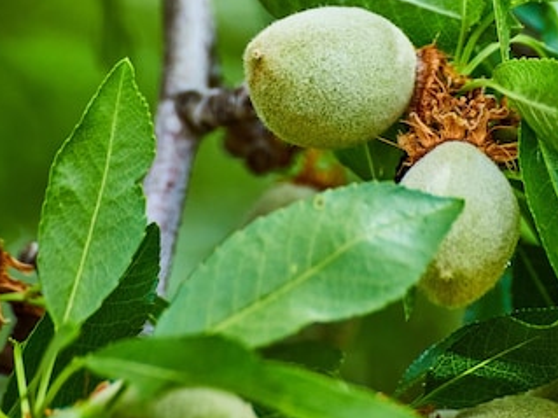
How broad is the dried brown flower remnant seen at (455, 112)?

roughly 1.5 cm

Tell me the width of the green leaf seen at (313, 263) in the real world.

My estimate is 1.6 cm.

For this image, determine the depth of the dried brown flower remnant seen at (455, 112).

It's roughly 29.0 cm from the lens.

